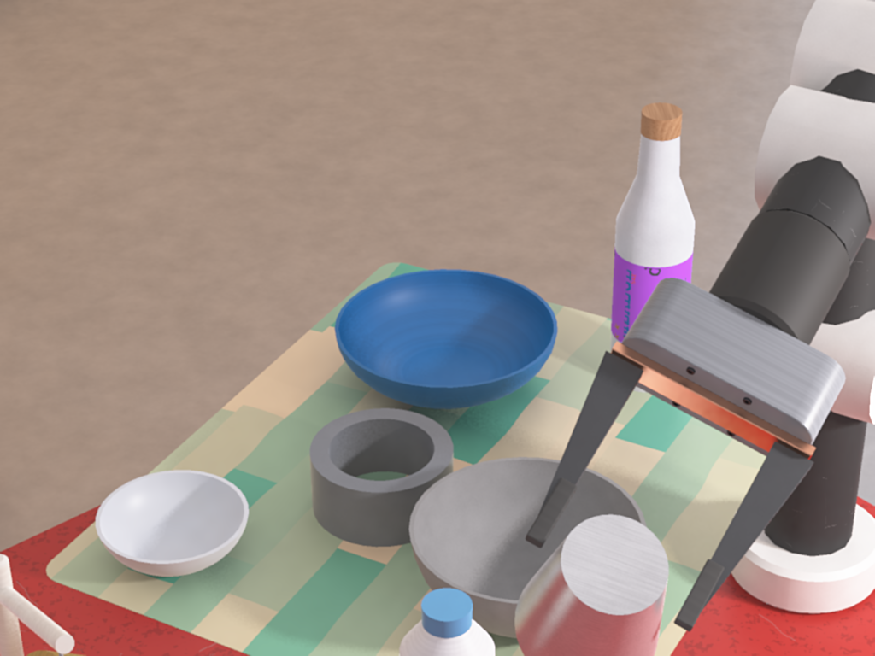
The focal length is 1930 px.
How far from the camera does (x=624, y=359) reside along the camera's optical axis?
1.05m

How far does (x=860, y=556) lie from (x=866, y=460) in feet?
4.19

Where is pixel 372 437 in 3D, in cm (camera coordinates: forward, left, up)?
(142.3, 4.8, -8.1)

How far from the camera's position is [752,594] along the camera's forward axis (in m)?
1.31

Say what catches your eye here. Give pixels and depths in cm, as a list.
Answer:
- cup [596, 594]: 93.9 cm

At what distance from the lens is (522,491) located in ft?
4.44

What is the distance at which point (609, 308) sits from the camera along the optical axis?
2.87 metres

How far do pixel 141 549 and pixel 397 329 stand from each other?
32.6cm

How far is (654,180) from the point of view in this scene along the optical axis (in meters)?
1.44

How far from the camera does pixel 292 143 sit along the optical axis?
333.8cm

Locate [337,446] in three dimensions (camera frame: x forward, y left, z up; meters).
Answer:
(1.405, 0.072, -0.086)

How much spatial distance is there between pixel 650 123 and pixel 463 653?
0.47 m

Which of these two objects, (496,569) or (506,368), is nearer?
(496,569)

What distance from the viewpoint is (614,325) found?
151.6 centimetres

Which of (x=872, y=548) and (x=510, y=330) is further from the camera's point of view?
(x=510, y=330)

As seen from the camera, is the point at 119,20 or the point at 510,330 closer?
the point at 510,330

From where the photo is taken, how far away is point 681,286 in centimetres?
105.8

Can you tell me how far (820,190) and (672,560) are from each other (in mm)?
354
